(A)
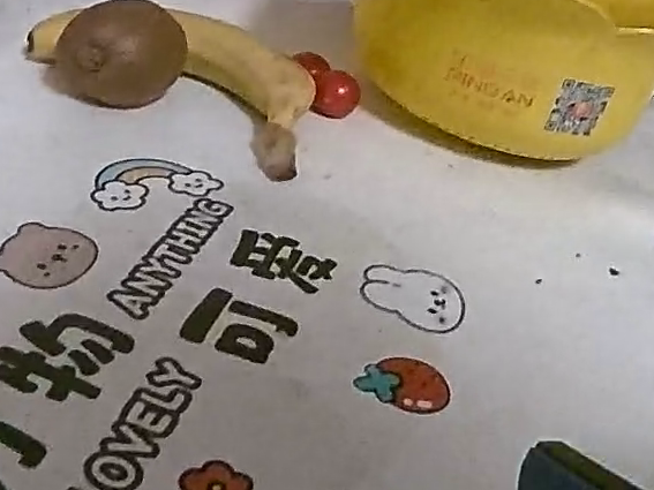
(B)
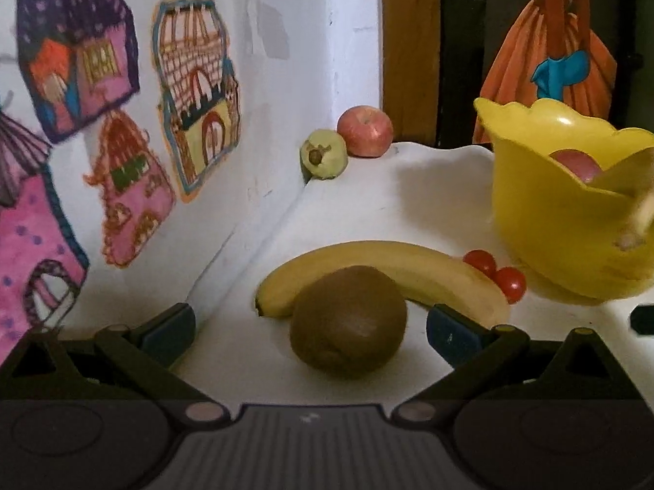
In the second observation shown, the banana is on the right.
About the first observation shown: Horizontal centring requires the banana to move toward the right.
